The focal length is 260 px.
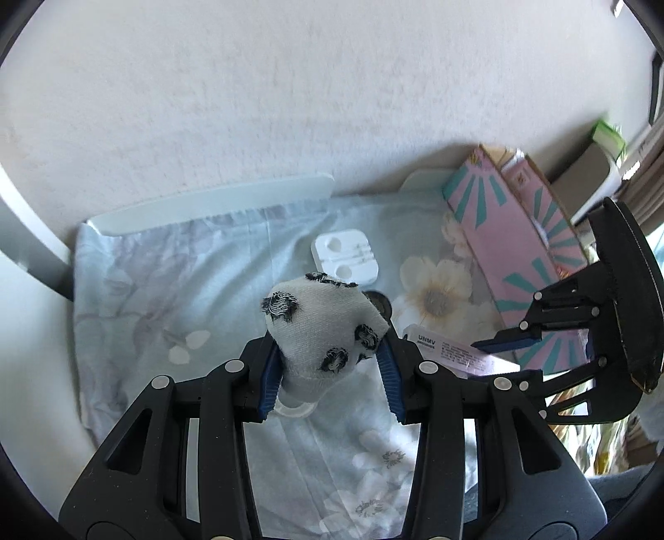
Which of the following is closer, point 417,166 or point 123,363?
point 123,363

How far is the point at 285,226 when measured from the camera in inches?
11.18

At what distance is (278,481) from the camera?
0.177 meters

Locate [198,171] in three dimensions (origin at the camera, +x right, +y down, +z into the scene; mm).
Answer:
(-124, -92, 203)

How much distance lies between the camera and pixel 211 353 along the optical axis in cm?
21.3

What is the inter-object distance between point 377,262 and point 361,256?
0.026 m

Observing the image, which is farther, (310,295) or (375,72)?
(375,72)

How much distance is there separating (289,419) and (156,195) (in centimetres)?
25.4

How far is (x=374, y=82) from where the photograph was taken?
173 millimetres

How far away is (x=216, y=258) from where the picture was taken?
251 mm

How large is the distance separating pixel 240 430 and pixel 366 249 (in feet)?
0.820

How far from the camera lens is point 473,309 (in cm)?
30.1

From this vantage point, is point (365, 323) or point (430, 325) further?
point (430, 325)

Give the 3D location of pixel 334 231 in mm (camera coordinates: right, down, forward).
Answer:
(4, -45, 297)

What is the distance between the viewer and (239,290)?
245mm

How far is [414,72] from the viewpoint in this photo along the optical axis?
16.7 centimetres

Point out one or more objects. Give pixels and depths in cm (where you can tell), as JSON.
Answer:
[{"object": "spotted pouch", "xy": [322, 327], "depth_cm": 9.3}, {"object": "jar", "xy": [380, 301]}]

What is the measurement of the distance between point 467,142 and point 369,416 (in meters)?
0.348
